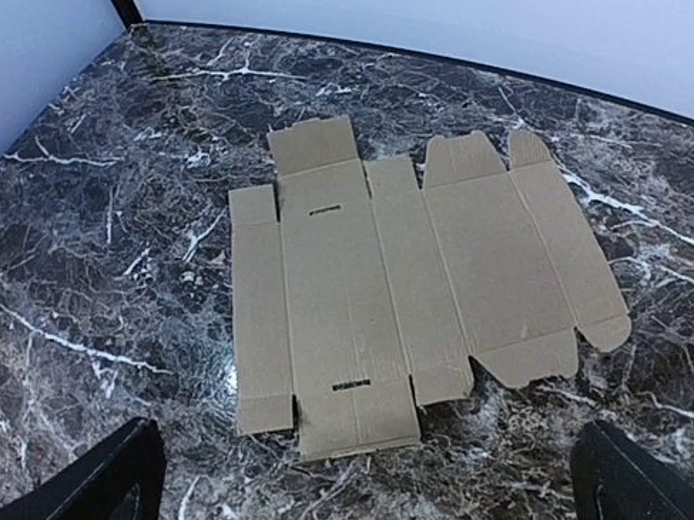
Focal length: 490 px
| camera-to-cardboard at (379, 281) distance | 41.9 centimeters. |
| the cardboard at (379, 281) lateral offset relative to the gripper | Right 0.8 centimeters. |
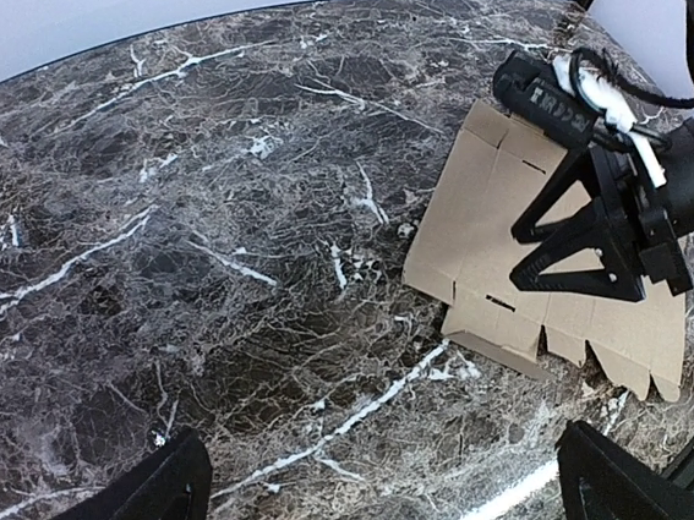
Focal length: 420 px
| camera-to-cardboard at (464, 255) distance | 37.1 centimeters. |
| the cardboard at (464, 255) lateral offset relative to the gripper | Right 7.5 centimeters. |
